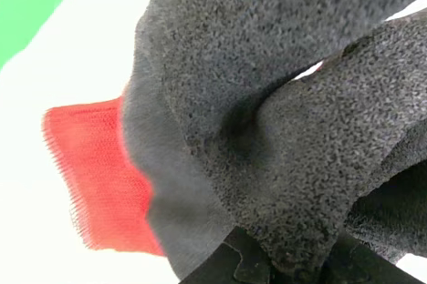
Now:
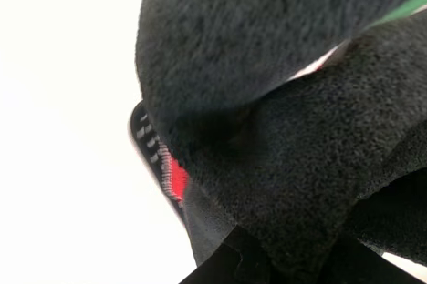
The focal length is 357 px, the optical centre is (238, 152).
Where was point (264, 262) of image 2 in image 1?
on the gripper
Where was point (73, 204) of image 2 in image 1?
out of view
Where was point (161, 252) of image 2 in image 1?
out of view
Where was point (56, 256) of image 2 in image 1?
out of view
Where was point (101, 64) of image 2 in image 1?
out of view
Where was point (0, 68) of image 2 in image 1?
out of view
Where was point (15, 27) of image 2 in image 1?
out of view
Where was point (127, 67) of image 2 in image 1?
out of view
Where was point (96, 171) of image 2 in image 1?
out of view
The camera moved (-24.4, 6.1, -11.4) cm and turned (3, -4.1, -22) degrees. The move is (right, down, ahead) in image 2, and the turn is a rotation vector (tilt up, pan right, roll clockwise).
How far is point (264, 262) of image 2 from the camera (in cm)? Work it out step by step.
Match in image 1: it moves with the camera, so can't triangulate
Depth by eye ~ 6.4 cm
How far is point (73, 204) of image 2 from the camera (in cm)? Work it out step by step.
Match in image 1: out of view, so can't triangulate
Depth by eye ~ 37.9 cm
